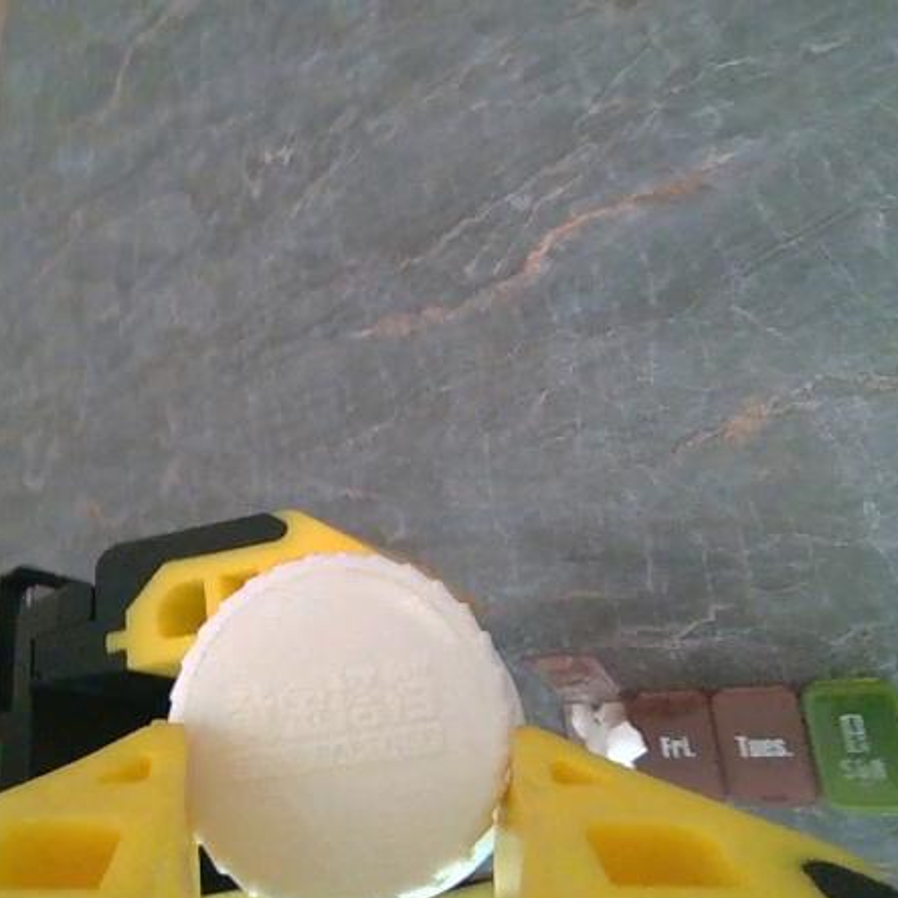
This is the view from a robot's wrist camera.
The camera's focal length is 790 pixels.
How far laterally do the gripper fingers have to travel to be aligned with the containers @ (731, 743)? 131 mm right.
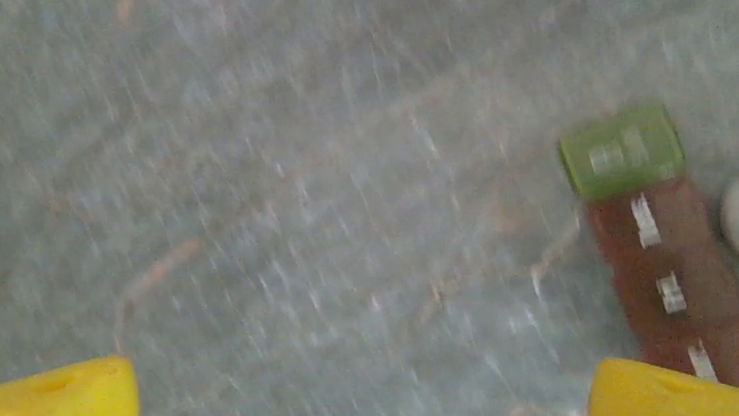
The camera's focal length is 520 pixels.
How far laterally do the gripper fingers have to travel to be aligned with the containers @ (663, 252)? 113 mm right.
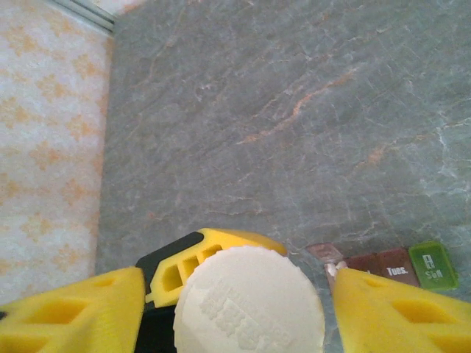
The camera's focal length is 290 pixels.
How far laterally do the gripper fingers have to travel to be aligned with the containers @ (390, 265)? 145 mm right.
